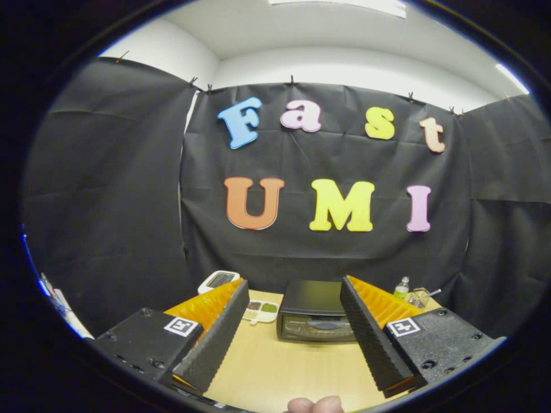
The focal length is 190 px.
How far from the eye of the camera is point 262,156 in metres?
0.967

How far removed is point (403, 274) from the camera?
81.5 centimetres

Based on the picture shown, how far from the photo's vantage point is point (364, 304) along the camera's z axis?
0.091 meters

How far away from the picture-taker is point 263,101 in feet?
3.143

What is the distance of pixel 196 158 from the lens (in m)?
0.946

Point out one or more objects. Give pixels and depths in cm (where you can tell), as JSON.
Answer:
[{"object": "light wooden table", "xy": [280, 367]}, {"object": "small wire basket", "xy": [420, 297]}, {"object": "dark screen", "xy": [218, 280], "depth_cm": 65.8}]

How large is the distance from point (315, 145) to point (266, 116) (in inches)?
13.95

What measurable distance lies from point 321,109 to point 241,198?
75.7cm

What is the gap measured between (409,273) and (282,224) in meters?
0.835

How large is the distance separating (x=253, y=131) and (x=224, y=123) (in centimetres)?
20.7

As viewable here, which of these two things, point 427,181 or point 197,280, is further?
point 197,280

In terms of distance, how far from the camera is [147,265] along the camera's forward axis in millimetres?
722

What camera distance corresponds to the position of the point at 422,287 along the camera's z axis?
771 millimetres

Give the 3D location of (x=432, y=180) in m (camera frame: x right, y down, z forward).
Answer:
(0.926, -0.188, 0.794)

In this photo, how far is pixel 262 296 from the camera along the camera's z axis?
2.580ft

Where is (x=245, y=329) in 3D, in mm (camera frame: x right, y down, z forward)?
(-130, 527, 538)
